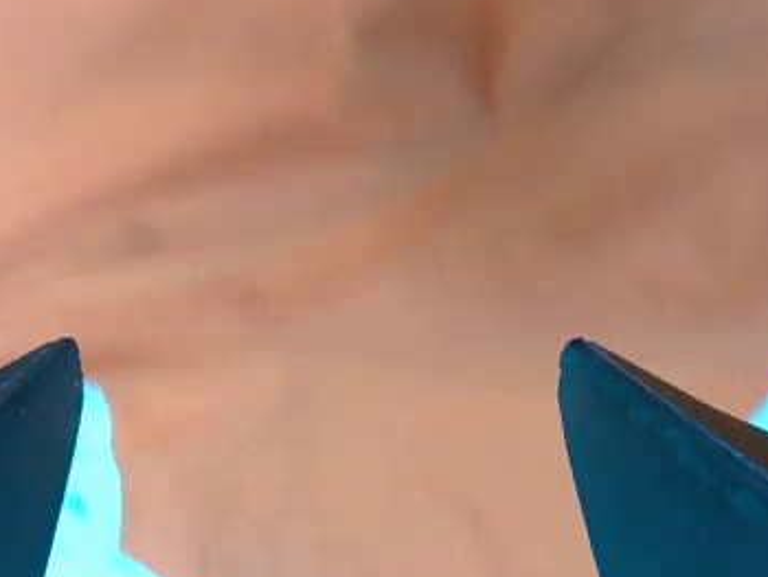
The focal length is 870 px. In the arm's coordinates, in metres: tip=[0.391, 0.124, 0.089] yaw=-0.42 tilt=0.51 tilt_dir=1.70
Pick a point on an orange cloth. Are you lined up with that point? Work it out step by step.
Orange cloth: at (321, 69)
Spot straight below the gripper: (410, 199)
Error right in the image ≈ -0.023 m
Error up in the image ≈ 0.032 m
Image right, in the arm's axes = (cos(yaw), sin(yaw)) = (cos(-0.42), sin(-0.42)) = (0.913, -0.408)
Image up, in the arm's axes = (-sin(yaw), cos(yaw)) = (0.408, 0.913)
Move = error right × image right + error up × image up = -0.023 × (0.913, -0.408) + 0.032 × (0.408, 0.913) = (-0.008, 0.039) m
New position = tip + move = (0.391, 0.124) + (-0.008, 0.039) = (0.383, 0.163) m
Length of the move = √((-0.008)² + 0.039²) = 0.040 m
Lined up (within 0.02 m)? 0.040 ≥ 0.02, so no
